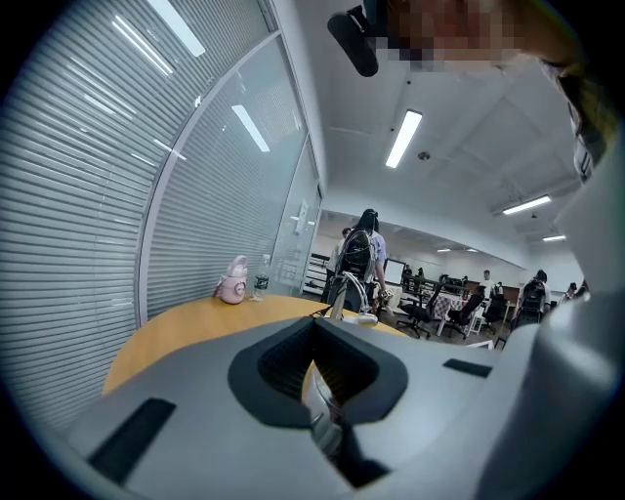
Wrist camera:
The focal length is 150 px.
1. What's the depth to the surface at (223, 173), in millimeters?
592
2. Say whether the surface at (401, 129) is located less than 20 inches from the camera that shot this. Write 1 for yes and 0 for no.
0
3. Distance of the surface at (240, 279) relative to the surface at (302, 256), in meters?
2.102
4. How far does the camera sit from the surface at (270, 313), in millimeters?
576
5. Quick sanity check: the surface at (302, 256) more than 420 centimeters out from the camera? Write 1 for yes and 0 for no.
0
